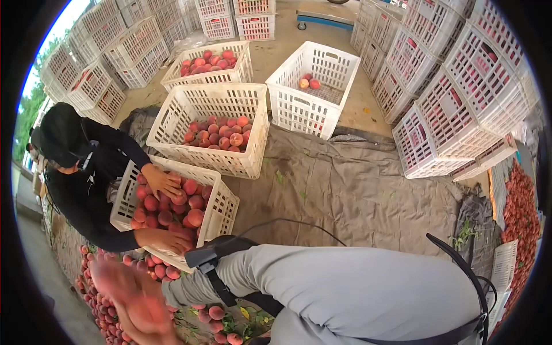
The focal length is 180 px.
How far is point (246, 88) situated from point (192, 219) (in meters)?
0.592

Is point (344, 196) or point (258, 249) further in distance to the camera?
point (344, 196)

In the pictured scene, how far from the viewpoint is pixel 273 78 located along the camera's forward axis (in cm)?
73.2

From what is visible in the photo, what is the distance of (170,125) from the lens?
0.748 meters

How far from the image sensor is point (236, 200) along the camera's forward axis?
792 mm

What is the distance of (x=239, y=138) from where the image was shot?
792 mm

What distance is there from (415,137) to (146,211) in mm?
1365

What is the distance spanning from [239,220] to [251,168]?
263 mm

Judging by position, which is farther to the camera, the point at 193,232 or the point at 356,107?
the point at 356,107

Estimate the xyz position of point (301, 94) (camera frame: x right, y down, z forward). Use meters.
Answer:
(0.086, -0.317, 0.684)

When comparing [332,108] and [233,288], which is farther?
[332,108]

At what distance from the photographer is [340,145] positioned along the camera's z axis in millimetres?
902

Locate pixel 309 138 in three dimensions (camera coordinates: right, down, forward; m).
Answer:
(0.148, -0.168, 0.896)

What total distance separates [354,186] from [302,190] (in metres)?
0.274

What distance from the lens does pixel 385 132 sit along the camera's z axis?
98.6 centimetres

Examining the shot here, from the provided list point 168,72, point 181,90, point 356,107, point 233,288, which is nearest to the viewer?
point 233,288

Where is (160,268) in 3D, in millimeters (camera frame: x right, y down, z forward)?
(-592, 481, 615)

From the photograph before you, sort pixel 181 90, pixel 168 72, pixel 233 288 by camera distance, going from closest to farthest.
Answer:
pixel 233 288 → pixel 181 90 → pixel 168 72

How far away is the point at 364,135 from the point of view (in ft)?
3.072

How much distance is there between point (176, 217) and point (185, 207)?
0.070 meters

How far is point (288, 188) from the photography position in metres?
0.847

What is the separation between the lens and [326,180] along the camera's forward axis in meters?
0.863

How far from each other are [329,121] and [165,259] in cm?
84.2
